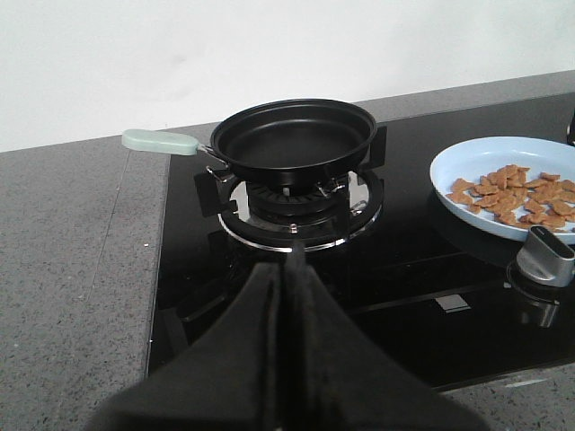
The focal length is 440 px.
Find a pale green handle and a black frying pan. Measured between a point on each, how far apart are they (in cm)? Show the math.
Pale green handle: at (138, 139), depth ≈ 37.1 cm
Black frying pan: at (306, 141), depth ≈ 48.3 cm
Gap across the image ≈ 14.6 cm
Depth gap = 48.3 - 37.1 = 11.2 cm
Straight-line distance = sqrt(gap across the image^2 + depth gap^2) = sqrt(14.6^2 + 11.2^2) = 18.4 cm
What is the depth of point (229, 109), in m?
0.70
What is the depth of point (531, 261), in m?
0.35
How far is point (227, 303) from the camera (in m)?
0.37
